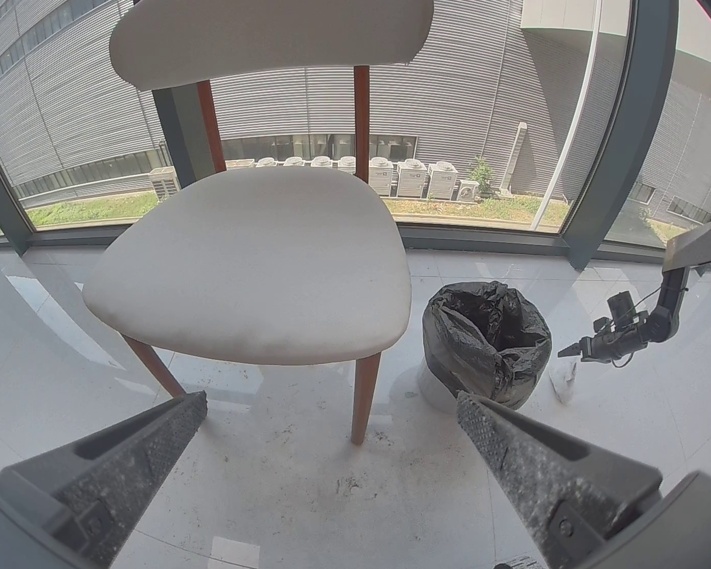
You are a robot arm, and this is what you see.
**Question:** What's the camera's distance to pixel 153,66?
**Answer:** It's about 24.1 centimeters away.

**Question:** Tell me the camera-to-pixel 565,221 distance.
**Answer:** About 99.6 centimeters.

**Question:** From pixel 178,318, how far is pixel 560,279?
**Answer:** Close to 121.0 centimeters.

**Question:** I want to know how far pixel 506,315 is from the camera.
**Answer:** I'd say 47.5 centimeters.

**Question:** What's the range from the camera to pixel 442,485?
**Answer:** That's 42.2 centimeters.

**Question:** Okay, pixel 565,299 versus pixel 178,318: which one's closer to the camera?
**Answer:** The nearer one is pixel 178,318.

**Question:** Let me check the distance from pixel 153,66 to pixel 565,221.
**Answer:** Just about 142.9 centimeters.

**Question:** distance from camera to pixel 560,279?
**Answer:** It's roughly 92.6 centimeters from the lens.

